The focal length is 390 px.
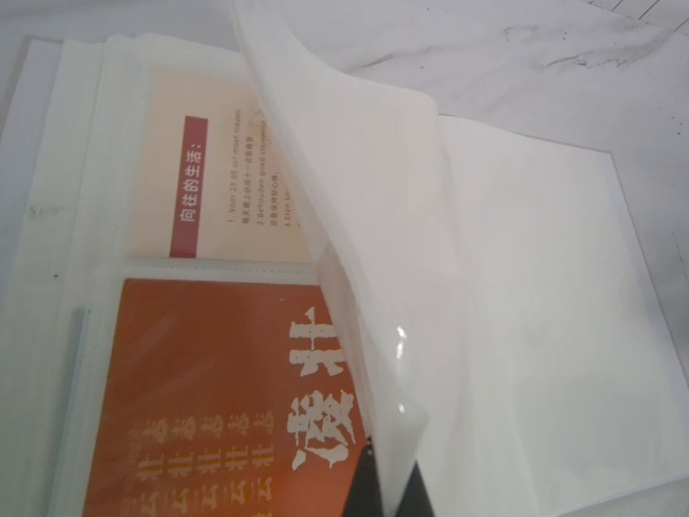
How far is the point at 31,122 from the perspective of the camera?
0.187 m

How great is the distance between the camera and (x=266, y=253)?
0.591 ft

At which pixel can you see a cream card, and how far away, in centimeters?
(222, 164), 19.0 centimeters

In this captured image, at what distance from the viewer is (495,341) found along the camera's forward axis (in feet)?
0.724

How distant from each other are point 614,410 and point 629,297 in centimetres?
8.3

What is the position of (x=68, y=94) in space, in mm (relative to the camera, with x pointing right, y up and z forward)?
(-131, 74, 195)

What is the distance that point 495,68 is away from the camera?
30.8 centimetres

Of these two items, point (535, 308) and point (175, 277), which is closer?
point (175, 277)

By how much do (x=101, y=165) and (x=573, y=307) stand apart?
0.281 m

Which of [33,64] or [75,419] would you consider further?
[33,64]

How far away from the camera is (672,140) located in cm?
36.4

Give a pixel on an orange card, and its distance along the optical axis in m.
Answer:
(216, 405), 0.155 m

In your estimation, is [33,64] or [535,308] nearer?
[33,64]

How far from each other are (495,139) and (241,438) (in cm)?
24.6

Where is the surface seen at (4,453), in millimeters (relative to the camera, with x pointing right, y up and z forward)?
(-112, -60, 143)

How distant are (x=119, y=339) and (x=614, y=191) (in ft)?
1.168

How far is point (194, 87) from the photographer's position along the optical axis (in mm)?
205

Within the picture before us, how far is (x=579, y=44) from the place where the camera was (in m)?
0.364

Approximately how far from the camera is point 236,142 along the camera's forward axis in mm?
196

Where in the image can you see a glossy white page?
[347,182]
